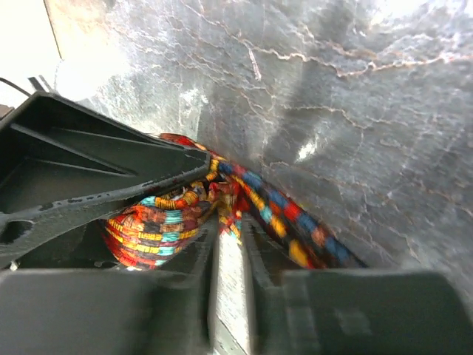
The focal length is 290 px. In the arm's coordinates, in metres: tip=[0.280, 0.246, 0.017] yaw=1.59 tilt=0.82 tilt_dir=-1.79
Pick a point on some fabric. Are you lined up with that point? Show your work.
Fabric: at (153, 229)
Going straight down, the gripper lands at: (231, 218)
Offset right in the image ≈ -0.008 m
Offset up in the image ≈ 0.016 m (measured parallel to the ground, though from here the point appears below the landing spot)
Image right, in the arm's axes = (cos(yaw), sin(yaw)) = (cos(1.59), sin(1.59)) = (-0.019, 1.000)
Image up, in the arm's axes = (-sin(yaw), cos(yaw)) = (-1.000, -0.019)
Move = offset right · image right + offset up · image up = -0.008 · (-0.019, 1.000) + 0.016 · (-1.000, -0.019) = (-0.016, -0.008) m
New position = tip + move = (0.280, 0.246) + (-0.016, -0.008) = (0.264, 0.238) m
Distance to move = √((-0.016)² + (-0.008)²) = 0.018 m
Lined up (within 0.02 m)? 0.018 < 0.02, so yes
